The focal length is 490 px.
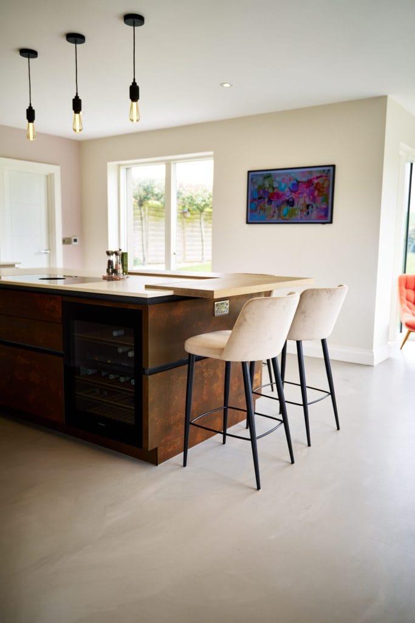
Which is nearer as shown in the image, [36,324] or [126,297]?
[126,297]

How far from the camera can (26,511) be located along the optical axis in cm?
222

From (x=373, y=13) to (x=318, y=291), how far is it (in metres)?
1.77

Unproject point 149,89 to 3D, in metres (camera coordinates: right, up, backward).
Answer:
(-0.54, 2.08, -4.63)

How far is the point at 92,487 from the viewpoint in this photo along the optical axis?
245 centimetres

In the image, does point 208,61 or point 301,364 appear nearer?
point 301,364

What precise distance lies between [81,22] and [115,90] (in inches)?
58.0

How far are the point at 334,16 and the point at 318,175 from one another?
211 centimetres

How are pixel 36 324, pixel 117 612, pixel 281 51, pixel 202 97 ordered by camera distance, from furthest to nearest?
pixel 202 97 → pixel 281 51 → pixel 36 324 → pixel 117 612

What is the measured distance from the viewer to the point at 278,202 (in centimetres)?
544

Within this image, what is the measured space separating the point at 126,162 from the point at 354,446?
5250 mm

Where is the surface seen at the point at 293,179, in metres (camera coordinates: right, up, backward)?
(0.92, 1.41, -5.29)

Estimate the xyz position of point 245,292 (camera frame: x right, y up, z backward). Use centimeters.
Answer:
(20, 10, -259)

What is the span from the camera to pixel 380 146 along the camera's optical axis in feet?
15.6

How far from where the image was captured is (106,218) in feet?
23.5

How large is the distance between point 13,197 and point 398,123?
4.79 m

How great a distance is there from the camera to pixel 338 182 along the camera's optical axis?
16.5 feet

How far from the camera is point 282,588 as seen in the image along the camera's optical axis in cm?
175

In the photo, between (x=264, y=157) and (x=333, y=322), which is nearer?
(x=333, y=322)

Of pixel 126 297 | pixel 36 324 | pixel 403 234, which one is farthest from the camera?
pixel 403 234

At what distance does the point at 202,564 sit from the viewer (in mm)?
1874

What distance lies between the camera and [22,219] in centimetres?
671

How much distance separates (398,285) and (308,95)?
2.27 metres
